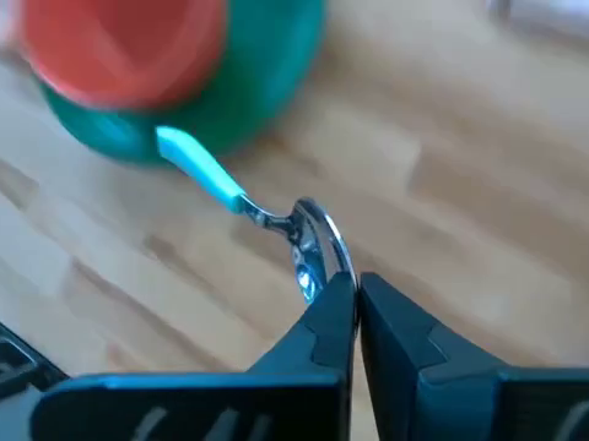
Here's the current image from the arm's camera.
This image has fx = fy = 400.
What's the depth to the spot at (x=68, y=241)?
36.7 cm
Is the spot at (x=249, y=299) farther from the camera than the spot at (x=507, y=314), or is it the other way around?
The spot at (x=249, y=299)
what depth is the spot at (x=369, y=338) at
8.6 cm
